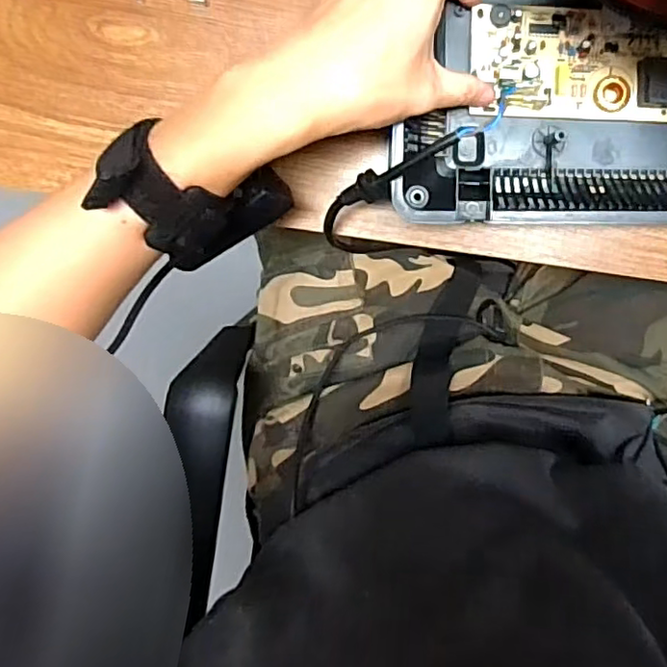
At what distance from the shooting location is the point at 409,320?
1.924 feet

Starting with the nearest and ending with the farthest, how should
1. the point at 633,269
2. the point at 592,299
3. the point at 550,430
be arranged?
the point at 633,269
the point at 550,430
the point at 592,299

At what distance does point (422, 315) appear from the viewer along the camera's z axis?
0.586 m

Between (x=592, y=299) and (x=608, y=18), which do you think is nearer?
(x=608, y=18)

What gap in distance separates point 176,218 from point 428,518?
24.7cm

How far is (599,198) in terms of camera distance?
13.90 inches

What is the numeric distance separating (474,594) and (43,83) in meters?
0.393

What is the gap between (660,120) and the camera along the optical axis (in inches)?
12.97

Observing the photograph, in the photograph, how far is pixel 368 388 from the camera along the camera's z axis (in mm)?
566

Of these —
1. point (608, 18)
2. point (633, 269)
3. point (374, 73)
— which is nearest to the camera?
point (374, 73)

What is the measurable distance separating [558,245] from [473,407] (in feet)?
0.671

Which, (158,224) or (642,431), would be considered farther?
(642,431)

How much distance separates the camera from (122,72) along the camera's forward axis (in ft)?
1.286

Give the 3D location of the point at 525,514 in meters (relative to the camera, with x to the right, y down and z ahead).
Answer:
(0.125, 0.112, 0.402)

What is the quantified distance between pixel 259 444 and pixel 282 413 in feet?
0.146

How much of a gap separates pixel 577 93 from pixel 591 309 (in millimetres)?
283

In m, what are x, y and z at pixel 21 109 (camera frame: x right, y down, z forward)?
(-0.193, -0.145, 0.406)

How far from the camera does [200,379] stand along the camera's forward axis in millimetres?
531

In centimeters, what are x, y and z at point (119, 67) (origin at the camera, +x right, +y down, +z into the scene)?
(-13.5, -17.1, 39.1)

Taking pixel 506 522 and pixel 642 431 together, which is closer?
pixel 506 522

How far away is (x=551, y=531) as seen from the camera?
1.240 ft

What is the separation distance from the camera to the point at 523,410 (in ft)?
1.756

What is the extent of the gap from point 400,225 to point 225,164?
143mm
